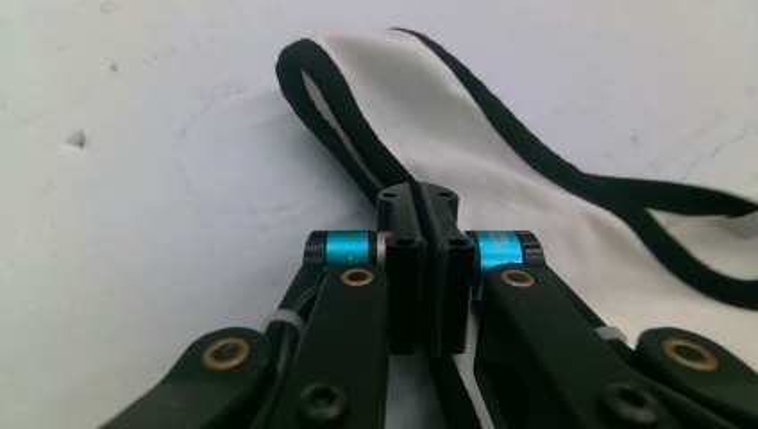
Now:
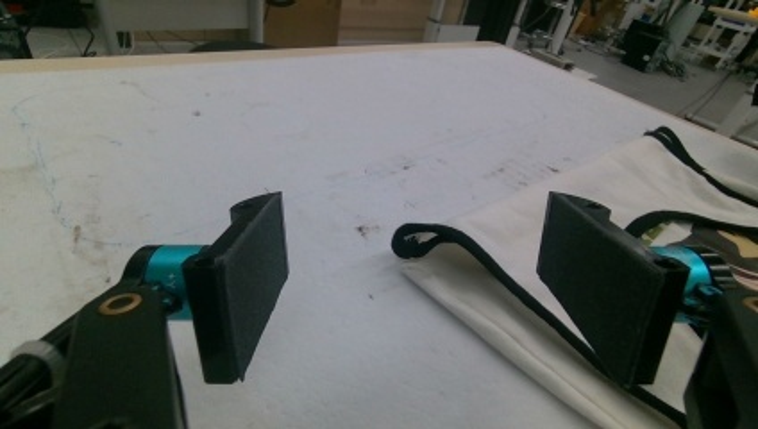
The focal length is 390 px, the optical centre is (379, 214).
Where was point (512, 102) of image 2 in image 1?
out of view
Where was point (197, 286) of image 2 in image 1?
on the gripper
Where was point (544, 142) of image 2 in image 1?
out of view
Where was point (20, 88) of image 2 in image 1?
out of view
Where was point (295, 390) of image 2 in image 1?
out of view
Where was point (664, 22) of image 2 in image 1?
out of view
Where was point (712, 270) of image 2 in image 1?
on the gripper
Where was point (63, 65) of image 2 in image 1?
out of view
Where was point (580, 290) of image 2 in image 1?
on the gripper
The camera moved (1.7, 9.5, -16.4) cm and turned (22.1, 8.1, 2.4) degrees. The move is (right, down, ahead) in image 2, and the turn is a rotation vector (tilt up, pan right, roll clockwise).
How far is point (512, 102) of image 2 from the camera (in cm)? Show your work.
Match in image 1: out of view, so can't triangulate
Depth ~ 41.4 cm
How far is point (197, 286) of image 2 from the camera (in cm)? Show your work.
Match in image 1: it moves with the camera, so can't triangulate
Depth ~ 6.9 cm
